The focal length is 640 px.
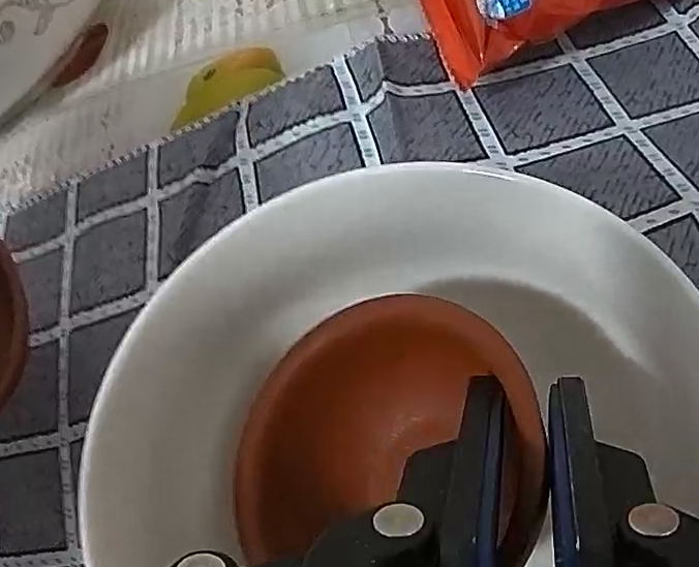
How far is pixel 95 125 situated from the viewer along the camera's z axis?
25.9cm

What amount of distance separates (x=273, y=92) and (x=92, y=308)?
0.101 metres

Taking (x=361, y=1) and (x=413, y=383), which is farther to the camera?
(x=361, y=1)

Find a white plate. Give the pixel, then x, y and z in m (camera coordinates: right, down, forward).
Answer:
(617,286), at (0.049, 0.001, 0.109)

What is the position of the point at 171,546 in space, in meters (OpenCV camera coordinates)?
(-0.039, 0.053, 0.119)

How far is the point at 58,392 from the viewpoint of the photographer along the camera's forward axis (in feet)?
0.670

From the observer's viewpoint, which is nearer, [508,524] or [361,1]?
[508,524]

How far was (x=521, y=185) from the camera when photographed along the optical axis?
11.6 cm

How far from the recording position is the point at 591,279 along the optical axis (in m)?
0.114

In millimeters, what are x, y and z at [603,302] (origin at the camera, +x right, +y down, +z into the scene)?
(47, 4, 113)

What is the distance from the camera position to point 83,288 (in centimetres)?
22.0

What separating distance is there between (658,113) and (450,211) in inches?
4.10

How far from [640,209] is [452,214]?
68mm

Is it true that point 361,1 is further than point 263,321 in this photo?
Yes

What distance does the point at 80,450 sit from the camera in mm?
191

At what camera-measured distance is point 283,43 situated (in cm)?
24.6

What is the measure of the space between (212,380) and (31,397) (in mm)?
115

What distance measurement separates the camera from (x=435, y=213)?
0.127 metres
